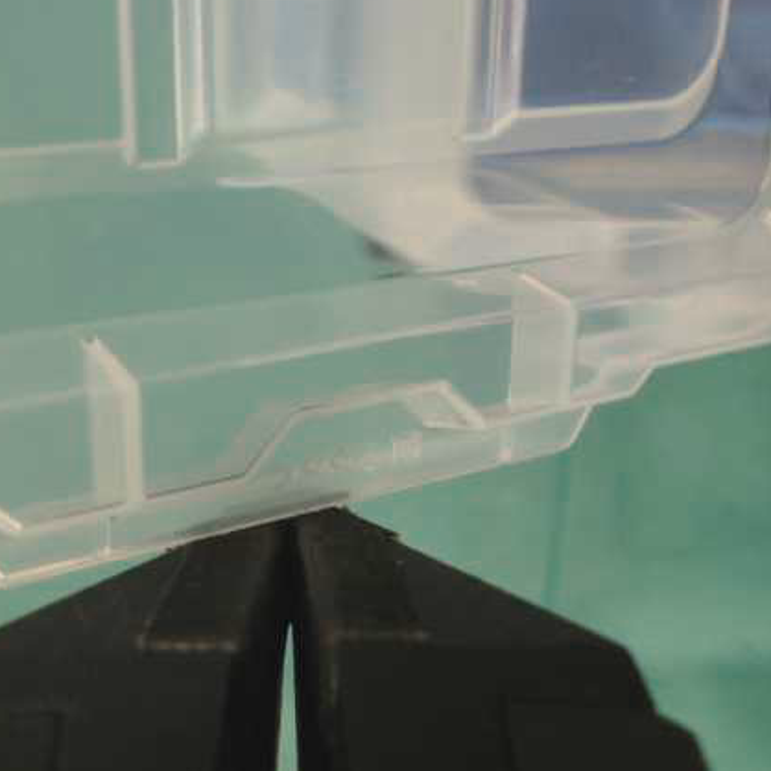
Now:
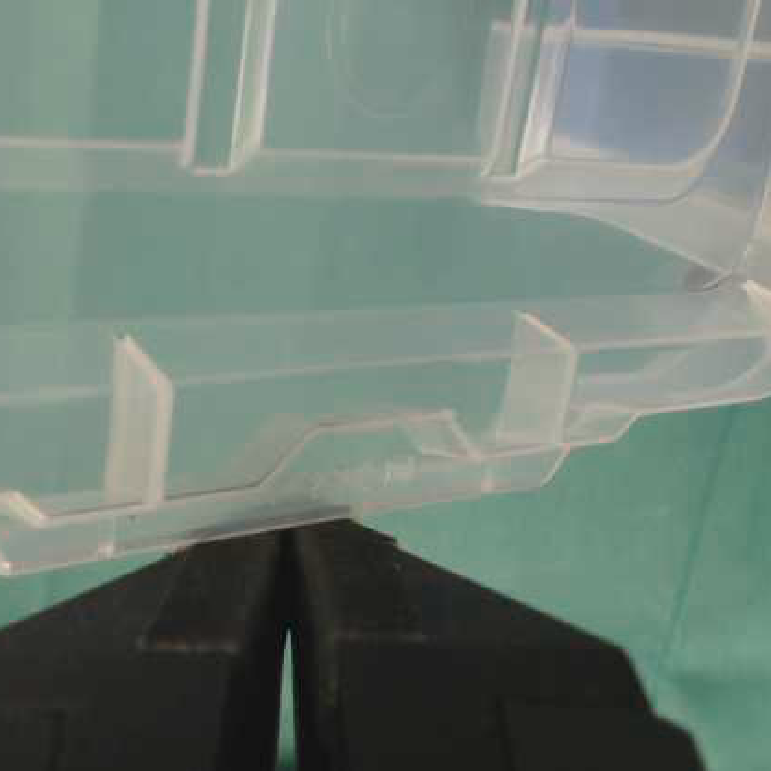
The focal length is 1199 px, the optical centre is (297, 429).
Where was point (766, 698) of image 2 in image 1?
[653, 683]
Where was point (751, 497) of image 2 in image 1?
[604, 465]
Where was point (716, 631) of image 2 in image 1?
[584, 613]
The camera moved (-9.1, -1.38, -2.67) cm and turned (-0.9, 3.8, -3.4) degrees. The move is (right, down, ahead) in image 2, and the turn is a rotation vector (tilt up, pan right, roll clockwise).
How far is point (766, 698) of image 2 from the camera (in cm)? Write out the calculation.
Same point in image 1: (653, 683)
Lens distortion: small
Without the rotation = (653, 683) rotated by (0.9, -3.8, 3.4) degrees = (552, 677)
Disparity in x = 552 - 766 = -214 px
Pixels from centre = 552 - 297 = 255 px
Depth = (focal length × move right - pixels from centre × move ahead) / disparity = (1199 × (-9.1) - 255 × (-2.67)) / (-214) = (-10910.9 - (-680.85)) / (-214) = -10230.05 / (-214) = 47.8 cm
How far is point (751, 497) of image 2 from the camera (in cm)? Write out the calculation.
Same point in image 1: (604, 465)
Lens distortion: small
Without the rotation = (604, 465) rotated by (0.9, -3.8, 3.4) degrees = (518, 461)
Disparity in x = 518 - 751 = -233 px
Pixels from centre = 518 - 297 = 221 px
Depth = (focal length × move right - pixels from centre × move ahead) / disparity = (1199 × (-9.1) - 221 × (-2.67)) / (-233) = (-10910.9 - (-590.07)) / (-233) = -10320.83 / (-233) = 44.3 cm
